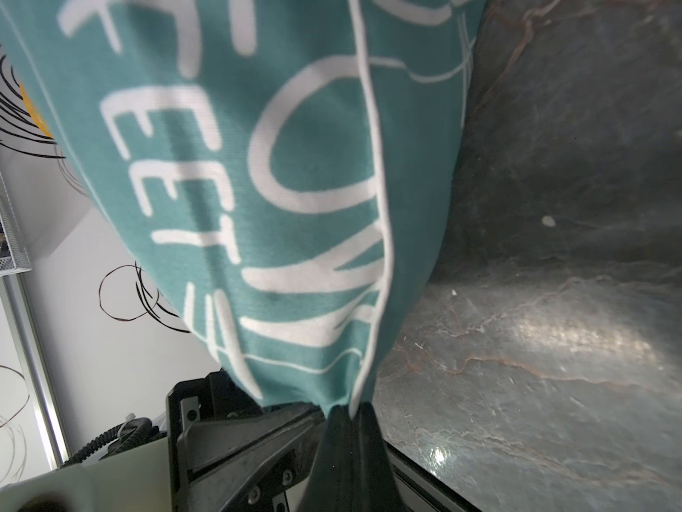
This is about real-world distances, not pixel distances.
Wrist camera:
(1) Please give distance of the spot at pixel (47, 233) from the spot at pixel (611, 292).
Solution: Close to 36.4 in.
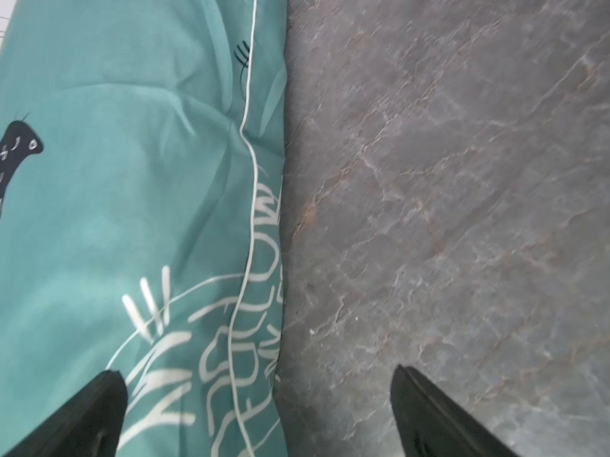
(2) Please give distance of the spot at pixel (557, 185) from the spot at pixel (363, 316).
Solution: Close to 5.8 in.
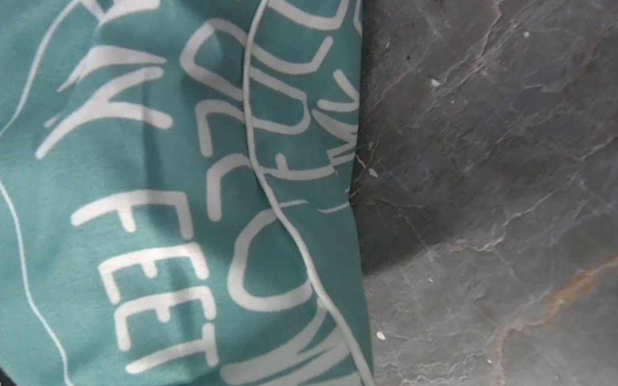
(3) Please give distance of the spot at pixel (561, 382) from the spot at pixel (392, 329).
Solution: Close to 2.8 in.
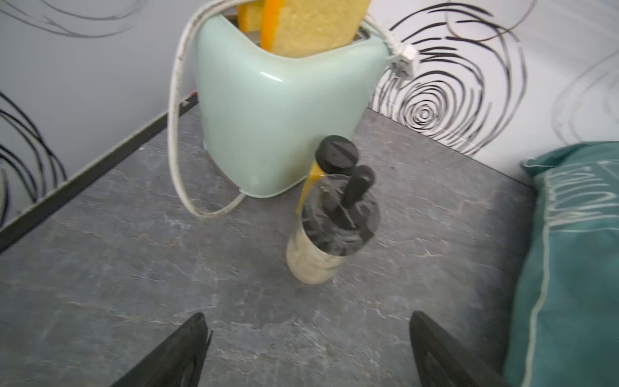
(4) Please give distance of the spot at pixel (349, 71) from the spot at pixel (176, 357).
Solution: Close to 8.6 in.
